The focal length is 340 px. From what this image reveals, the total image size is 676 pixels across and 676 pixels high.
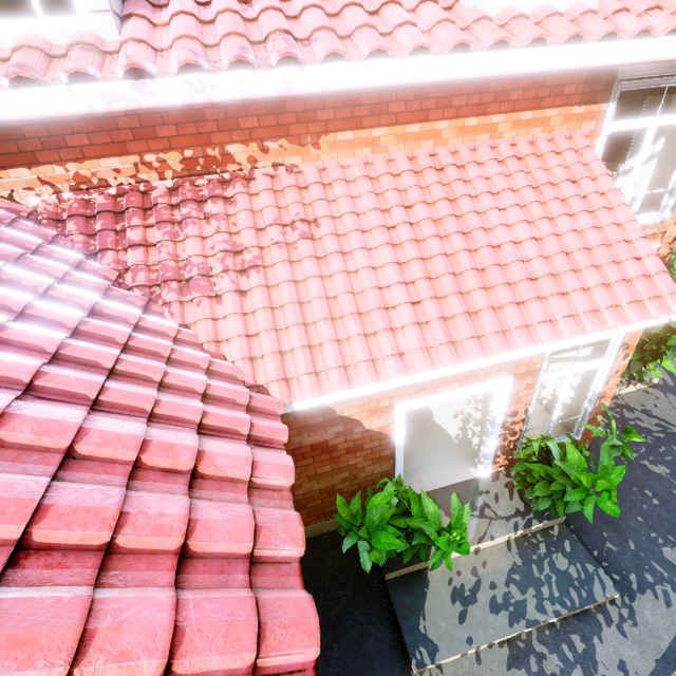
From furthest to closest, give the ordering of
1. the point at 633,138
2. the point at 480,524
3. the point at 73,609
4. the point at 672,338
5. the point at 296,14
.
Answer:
the point at 633,138, the point at 672,338, the point at 480,524, the point at 296,14, the point at 73,609

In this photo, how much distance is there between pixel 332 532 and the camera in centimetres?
572

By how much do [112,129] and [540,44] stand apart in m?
5.67

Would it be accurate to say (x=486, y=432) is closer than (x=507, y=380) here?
No

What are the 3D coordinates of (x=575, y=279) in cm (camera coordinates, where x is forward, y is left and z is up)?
(442, -310, 77)

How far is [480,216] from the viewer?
470 cm

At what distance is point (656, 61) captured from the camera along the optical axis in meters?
5.11

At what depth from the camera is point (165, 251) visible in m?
4.05

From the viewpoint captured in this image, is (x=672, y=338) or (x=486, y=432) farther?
(x=672, y=338)

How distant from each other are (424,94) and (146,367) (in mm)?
4847

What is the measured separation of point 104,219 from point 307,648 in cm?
473

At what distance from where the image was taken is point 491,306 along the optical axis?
13.8 ft

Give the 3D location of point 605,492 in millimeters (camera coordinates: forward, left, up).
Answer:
(4133, -3274, -1892)

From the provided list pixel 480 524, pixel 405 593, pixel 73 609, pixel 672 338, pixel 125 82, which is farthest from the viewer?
pixel 672 338

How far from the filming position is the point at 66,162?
406cm

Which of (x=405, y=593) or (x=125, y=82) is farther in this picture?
(x=405, y=593)

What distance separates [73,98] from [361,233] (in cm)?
327

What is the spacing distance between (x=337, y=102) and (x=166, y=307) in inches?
134

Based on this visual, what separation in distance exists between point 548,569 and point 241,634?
5042 mm

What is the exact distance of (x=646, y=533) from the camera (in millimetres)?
5281

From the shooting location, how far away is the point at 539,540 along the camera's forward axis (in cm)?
521

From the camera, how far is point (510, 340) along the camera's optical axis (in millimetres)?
4141

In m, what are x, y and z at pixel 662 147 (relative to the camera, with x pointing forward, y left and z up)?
(6.91, -6.64, 3.90)
